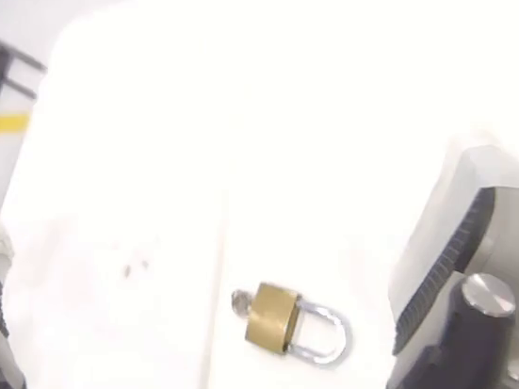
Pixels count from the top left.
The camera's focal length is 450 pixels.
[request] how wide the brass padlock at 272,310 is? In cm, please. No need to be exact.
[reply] 4 cm
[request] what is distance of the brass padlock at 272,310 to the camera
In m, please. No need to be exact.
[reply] 0.32 m
